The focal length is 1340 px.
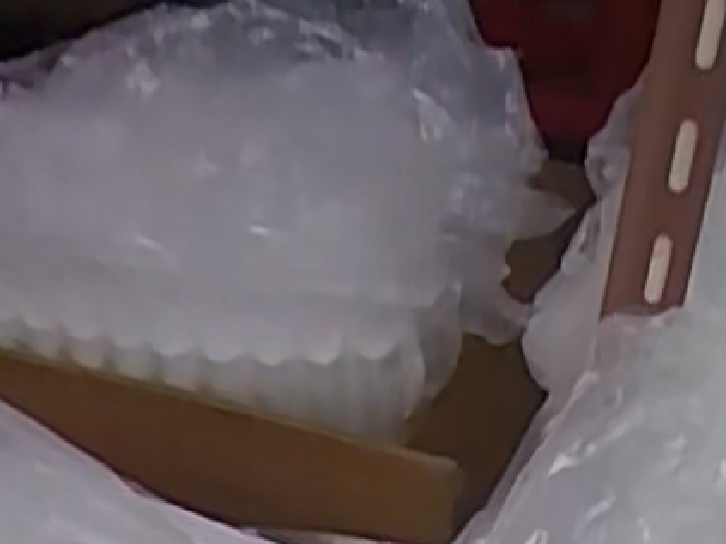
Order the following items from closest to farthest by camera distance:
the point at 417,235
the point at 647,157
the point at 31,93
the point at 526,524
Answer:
1. the point at 526,524
2. the point at 647,157
3. the point at 417,235
4. the point at 31,93

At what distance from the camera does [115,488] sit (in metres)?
0.633

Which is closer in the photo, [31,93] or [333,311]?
[333,311]

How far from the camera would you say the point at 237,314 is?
729 mm

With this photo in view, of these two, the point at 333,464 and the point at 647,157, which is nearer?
the point at 647,157

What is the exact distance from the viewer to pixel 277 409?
0.743 m

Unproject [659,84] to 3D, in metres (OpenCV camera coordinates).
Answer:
(0.112, -0.070, 0.516)

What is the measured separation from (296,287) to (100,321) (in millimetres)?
112

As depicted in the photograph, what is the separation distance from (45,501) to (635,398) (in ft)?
0.952

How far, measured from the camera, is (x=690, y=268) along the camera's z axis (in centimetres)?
53.5

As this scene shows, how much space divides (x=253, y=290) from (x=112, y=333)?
3.30 inches

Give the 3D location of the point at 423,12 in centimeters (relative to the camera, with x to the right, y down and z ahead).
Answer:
(3.7, -16.1, 84.0)

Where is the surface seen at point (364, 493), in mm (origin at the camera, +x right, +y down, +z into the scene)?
(1, 116, 706)

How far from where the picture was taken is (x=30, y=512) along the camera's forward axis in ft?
1.974

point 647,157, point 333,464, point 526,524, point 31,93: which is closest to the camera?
point 526,524

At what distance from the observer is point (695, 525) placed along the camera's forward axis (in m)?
0.408

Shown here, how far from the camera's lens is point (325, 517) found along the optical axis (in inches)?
27.82

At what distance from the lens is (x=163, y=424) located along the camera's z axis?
727 millimetres

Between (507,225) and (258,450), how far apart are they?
247mm

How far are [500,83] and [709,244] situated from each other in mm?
355

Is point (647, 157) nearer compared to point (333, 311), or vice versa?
point (647, 157)

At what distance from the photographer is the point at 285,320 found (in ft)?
2.403

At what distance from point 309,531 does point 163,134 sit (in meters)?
0.260
